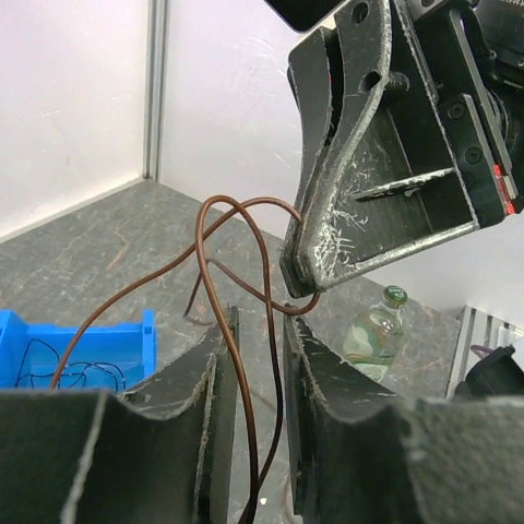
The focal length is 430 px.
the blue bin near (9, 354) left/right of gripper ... left
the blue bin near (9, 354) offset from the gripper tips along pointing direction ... 123 mm
